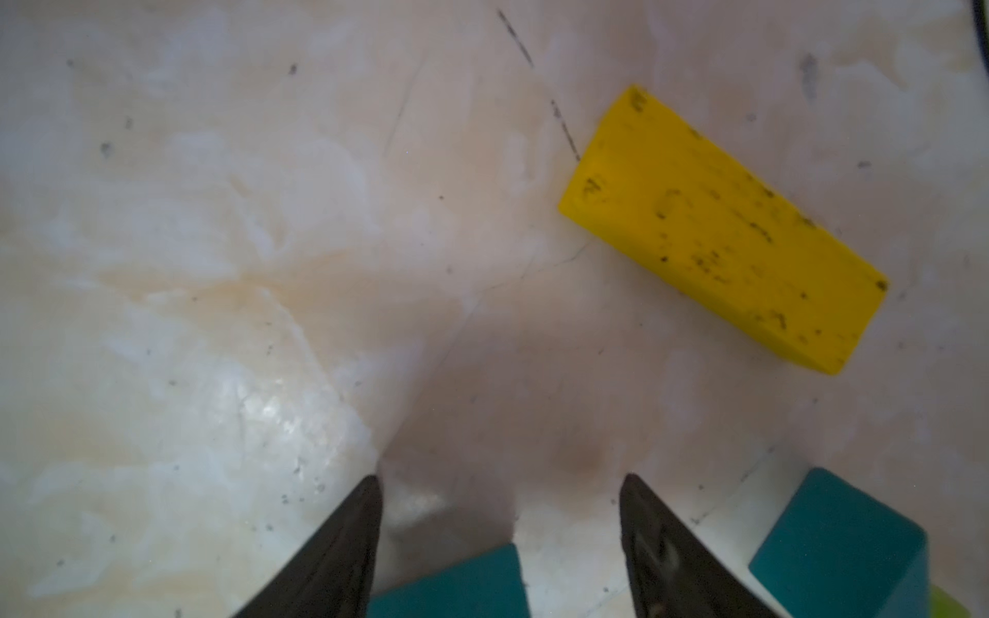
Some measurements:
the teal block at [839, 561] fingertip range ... 10 centimetres
